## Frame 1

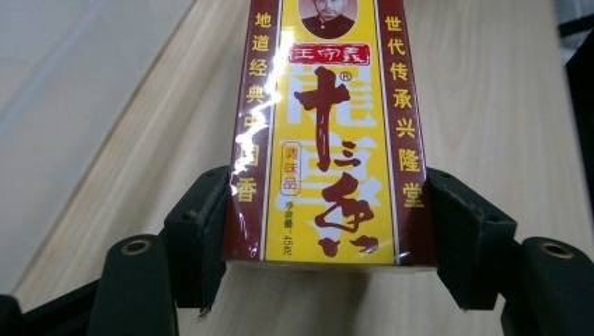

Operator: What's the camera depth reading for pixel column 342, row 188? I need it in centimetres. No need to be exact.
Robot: 8
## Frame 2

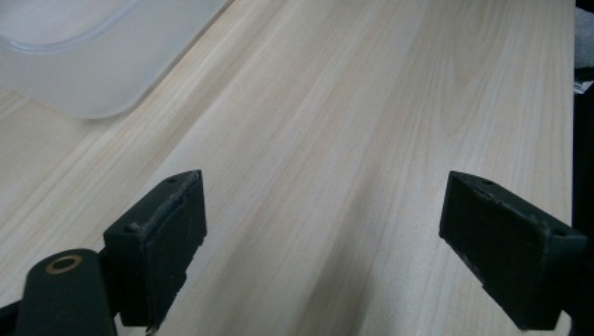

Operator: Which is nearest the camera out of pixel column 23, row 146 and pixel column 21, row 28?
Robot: pixel column 23, row 146
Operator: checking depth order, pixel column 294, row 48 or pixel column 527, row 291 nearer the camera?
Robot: pixel column 527, row 291
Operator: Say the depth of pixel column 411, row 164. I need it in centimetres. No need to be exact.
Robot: 15
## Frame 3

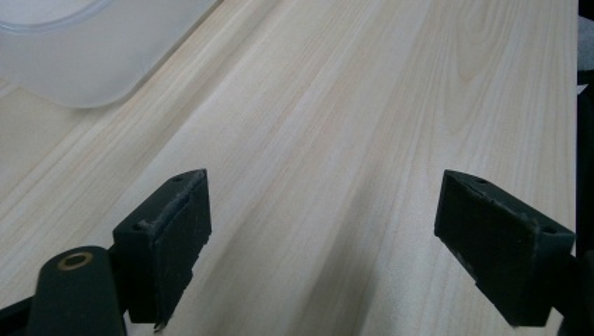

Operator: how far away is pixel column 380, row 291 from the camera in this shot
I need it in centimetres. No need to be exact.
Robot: 12
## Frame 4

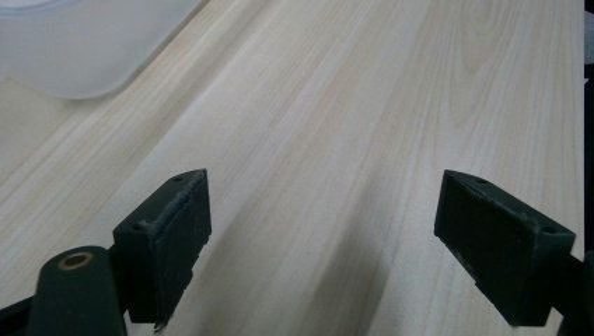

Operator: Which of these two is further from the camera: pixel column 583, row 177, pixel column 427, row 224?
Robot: pixel column 583, row 177
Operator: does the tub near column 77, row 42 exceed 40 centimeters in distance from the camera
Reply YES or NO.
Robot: NO
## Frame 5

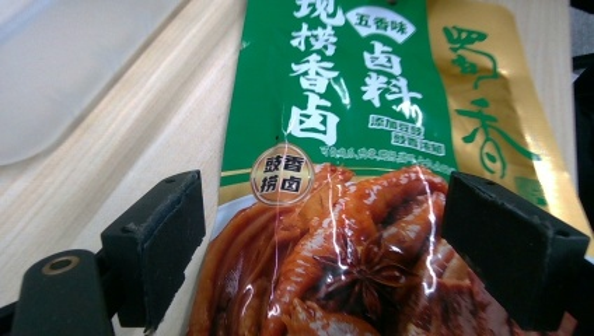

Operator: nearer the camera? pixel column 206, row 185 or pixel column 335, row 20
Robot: pixel column 206, row 185
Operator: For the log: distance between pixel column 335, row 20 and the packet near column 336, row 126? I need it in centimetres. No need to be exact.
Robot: 7
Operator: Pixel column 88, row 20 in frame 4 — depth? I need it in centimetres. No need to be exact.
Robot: 15
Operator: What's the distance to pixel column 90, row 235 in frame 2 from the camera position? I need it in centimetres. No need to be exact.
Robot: 12
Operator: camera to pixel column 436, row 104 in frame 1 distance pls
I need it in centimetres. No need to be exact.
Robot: 16
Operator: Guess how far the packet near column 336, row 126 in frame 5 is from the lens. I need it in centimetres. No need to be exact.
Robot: 13
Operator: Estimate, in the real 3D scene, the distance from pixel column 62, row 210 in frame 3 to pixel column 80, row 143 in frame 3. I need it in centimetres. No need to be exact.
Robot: 3
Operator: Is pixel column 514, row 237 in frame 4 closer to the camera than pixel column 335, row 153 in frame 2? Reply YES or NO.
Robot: YES
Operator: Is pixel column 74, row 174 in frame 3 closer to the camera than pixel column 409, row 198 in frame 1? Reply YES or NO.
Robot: NO
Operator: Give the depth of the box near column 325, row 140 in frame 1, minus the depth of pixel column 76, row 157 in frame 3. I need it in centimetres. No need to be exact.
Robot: -5
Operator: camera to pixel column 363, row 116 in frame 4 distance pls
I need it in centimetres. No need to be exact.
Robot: 15
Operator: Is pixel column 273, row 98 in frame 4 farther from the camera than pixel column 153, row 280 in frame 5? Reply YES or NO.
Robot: YES
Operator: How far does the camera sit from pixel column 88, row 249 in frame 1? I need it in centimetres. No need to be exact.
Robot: 11
